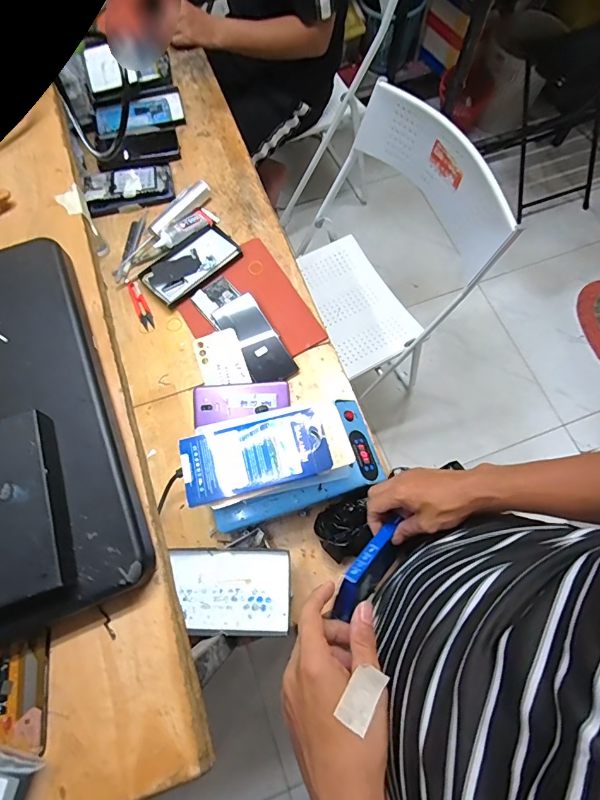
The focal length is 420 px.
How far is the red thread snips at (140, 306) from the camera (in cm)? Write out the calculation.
Opposite edges: (129, 281), (150, 329)
Physical size parallel to the image plane: about 9.5 cm
Apparent size = sqrt((150 - 129)^2 + (329 - 281)^2) = 52 px
Distance = focal length * physical size / apparent size = 420 * 9.5 / 52 = 76.7 cm
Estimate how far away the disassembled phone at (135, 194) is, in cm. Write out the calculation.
Opposite edges: (85, 198), (173, 179)
Physical size parallel to the image plane: about 17.8 cm
Apparent size = sqrt((173 - 85)^2 + (198 - 179)^2) = 90 px
Distance = focal length * physical size / apparent size = 420 * 17.8 / 90 = 83.1 cm
